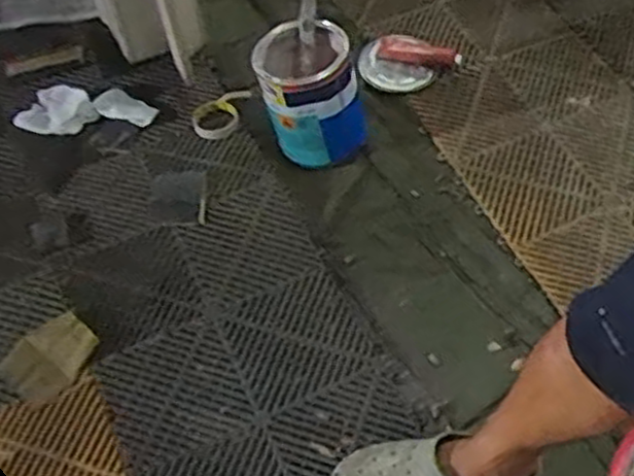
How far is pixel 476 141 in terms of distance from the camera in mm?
1480

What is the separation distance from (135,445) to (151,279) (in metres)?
0.278

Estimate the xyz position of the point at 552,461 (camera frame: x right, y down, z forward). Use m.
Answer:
(0.335, 0.317, 1.124)

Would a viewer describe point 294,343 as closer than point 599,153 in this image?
Yes

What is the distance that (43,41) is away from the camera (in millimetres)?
1686

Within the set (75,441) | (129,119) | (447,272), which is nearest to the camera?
(75,441)

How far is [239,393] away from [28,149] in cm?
62.7

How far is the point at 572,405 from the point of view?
2.665 feet

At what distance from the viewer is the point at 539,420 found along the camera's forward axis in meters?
0.854

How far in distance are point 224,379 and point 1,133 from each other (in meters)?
0.657

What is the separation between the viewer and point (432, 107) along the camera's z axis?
151.8 cm

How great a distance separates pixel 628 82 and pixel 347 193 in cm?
61.6

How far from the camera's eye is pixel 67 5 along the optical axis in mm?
1727

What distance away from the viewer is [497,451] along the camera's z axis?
3.210ft

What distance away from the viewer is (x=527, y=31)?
1671mm

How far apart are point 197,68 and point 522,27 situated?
0.695 meters

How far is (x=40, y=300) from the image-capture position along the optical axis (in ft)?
4.204

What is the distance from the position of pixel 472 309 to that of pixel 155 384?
0.510 m

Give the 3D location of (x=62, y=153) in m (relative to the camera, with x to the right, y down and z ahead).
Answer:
(-0.463, -0.154, 1.478)

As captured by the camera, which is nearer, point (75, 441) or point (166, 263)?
point (75, 441)

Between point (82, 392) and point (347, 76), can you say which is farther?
point (347, 76)

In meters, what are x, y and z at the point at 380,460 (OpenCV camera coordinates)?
(0.086, 0.301, 1.084)

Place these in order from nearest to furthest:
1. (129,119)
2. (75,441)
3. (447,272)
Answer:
(75,441), (447,272), (129,119)
